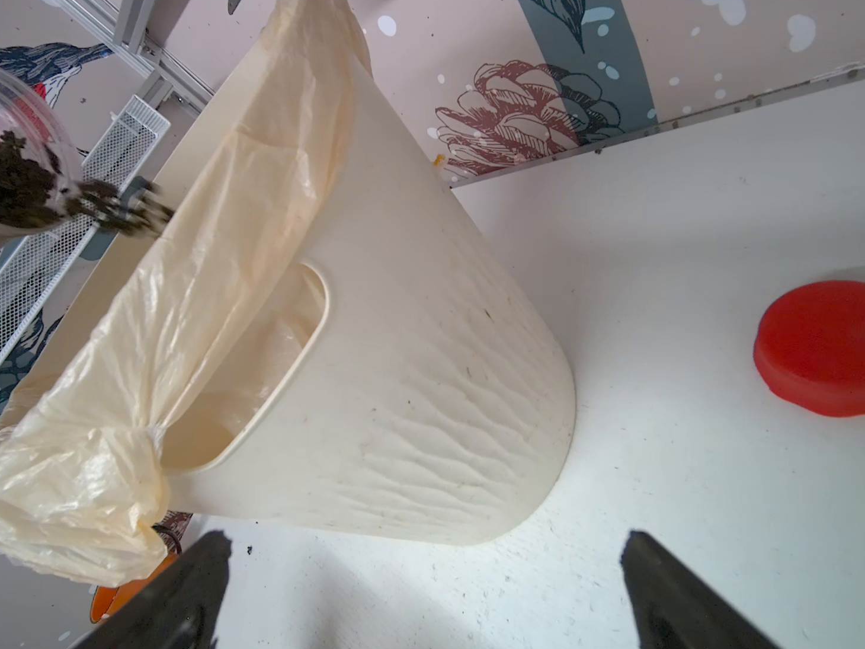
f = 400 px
Question: gripper to the red lid at (843, 356): go left or go right?
Answer: Right, that's it.

Question: How far does the hand have to reach forward to get level with the red lid at (843, 356)?
Answer: Around 12 centimetres to go.

